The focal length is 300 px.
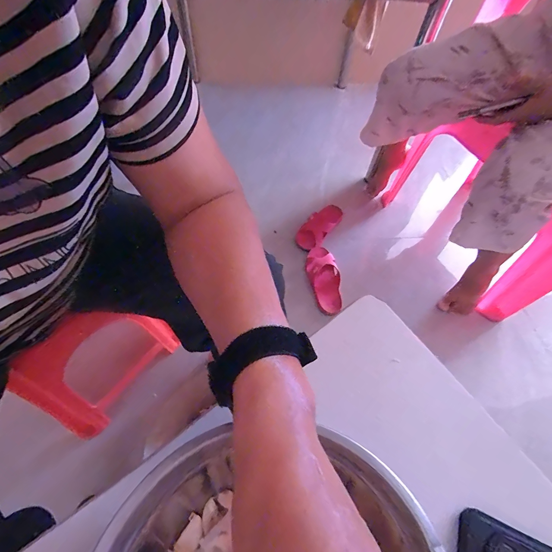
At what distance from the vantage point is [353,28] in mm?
1137

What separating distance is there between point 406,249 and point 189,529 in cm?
103.5

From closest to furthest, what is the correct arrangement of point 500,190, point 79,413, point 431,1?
point 500,190 → point 79,413 → point 431,1

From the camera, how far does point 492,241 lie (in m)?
0.578

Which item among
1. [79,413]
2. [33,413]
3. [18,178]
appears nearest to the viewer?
[18,178]

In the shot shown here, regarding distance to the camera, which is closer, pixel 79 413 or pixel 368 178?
pixel 79 413

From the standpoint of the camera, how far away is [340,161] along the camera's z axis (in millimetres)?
1227

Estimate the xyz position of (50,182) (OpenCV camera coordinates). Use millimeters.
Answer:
(-142, -59, 191)

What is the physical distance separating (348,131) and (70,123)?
1.162 metres

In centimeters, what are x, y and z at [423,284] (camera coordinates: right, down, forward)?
(52.7, 3.0, 108.5)

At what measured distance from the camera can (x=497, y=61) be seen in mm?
659

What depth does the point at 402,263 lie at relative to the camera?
43.71 inches

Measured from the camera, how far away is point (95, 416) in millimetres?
608

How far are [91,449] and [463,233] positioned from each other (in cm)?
94.6

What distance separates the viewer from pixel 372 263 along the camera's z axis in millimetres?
1160

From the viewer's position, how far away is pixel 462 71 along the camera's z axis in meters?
0.601

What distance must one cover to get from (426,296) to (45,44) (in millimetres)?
1163

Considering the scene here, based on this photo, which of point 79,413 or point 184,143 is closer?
point 184,143

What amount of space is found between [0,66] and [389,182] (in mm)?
1091

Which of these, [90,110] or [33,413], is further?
[33,413]

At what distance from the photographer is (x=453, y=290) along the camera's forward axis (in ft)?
2.930

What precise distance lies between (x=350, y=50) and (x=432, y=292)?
0.999 metres

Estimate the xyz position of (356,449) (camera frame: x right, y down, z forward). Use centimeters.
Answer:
(5.9, 12.7, 22.2)
